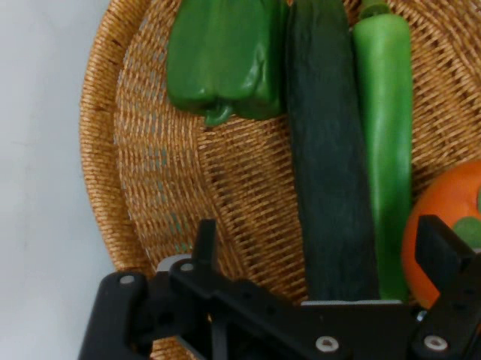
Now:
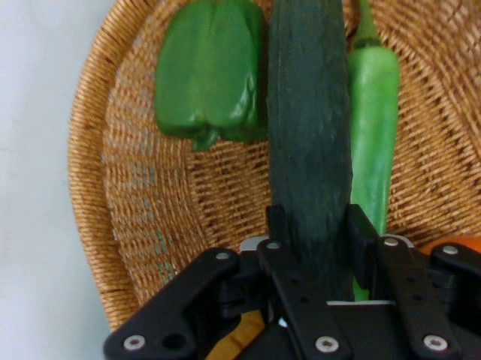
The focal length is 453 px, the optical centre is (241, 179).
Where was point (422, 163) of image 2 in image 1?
[438, 127]
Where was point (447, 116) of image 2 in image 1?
[460, 78]
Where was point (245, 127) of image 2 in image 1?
[256, 100]
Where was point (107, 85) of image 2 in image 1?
[116, 67]
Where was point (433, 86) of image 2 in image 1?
[444, 50]
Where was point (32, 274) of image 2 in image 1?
[50, 264]
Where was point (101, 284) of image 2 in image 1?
[117, 262]
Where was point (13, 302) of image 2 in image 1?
[32, 294]
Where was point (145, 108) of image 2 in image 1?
[154, 90]
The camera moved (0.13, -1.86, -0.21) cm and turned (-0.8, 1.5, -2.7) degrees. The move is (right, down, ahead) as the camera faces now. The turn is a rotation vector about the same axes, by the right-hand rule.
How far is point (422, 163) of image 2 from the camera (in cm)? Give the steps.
Same point in image 1: (438, 127)
Lens distortion: small
Corrected for the turn = (438, 127) rotated by (0.8, -1.5, 2.7) degrees = (427, 130)
Disparity in y = 130 - 163 = -33 px
Pixels from centre = 130 - 179 = -49 px
Depth = (focal length * move down - pixels from centre * move ahead) / disparity = (453 * (-1.86) - (-49) * (-0.21)) / (-33) = (-842.58 - 10.29) / (-33) = -852.87 / (-33) = 25.8 cm
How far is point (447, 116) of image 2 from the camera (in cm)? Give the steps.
Same point in image 1: (460, 78)
Lens distortion: small
Corrected for the turn = (460, 78) rotated by (0.8, -1.5, 2.7) degrees = (451, 83)
Disparity in y = 83 - 116 = -33 px
Pixels from centre = 83 - 179 = -96 px
Depth = (focal length * move down - pixels from centre * move ahead) / disparity = (453 * (-1.86) - (-96) * (-0.21)) / (-33) = (-842.58 - 20.16) / (-33) = -862.74 / (-33) = 26.1 cm
